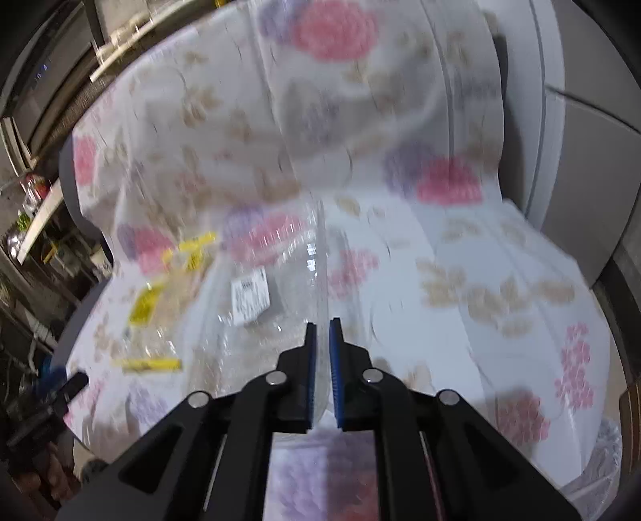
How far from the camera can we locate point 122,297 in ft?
1.102

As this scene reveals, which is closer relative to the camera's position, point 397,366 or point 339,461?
point 339,461

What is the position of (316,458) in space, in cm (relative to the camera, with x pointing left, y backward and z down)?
(0.2, -12.6, 12.1)

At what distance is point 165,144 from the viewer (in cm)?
26.4

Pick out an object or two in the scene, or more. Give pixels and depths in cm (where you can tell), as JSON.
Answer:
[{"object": "wrapper", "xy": [156, 308], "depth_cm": 25.9}, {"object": "clear plastic clamshell tray", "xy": [264, 304]}]

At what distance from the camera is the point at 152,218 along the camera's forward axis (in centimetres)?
33.9

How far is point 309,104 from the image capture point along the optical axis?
0.250m

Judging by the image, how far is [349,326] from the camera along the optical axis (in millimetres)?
195

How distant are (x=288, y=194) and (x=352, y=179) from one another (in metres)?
0.092

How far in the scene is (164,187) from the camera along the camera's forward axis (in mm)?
306

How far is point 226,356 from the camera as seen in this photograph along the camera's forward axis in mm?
196

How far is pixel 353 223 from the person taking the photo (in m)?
0.295

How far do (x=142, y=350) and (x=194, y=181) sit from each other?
23.9 cm

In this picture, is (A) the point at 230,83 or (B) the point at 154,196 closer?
(A) the point at 230,83

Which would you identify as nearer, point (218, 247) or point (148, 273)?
point (218, 247)

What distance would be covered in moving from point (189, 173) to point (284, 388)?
33.8 cm

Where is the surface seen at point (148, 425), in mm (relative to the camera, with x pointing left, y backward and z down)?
(162, -155, 145)

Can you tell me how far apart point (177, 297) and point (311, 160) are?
24.3 centimetres
